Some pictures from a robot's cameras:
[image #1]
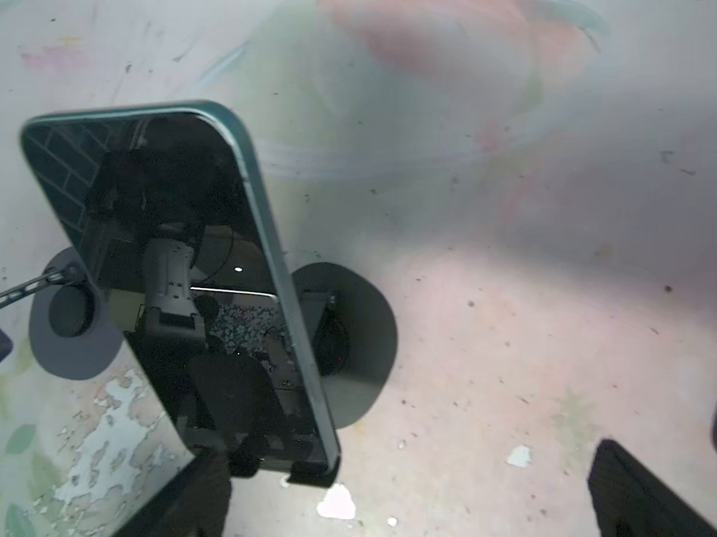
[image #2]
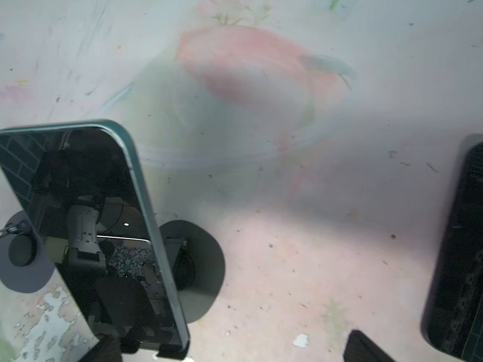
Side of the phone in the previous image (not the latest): left.
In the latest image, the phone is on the left.
